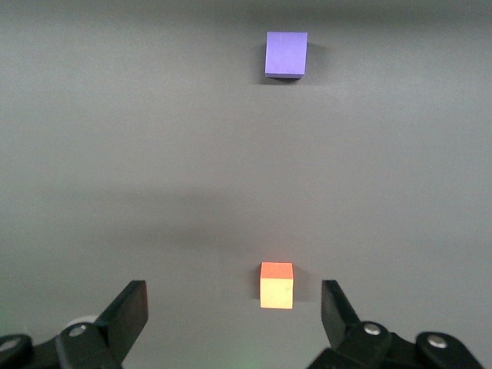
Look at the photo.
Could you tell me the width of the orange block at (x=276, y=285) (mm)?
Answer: 63 mm.
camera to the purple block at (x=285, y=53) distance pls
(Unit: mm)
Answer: 455 mm.
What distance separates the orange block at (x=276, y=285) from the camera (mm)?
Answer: 553 mm.
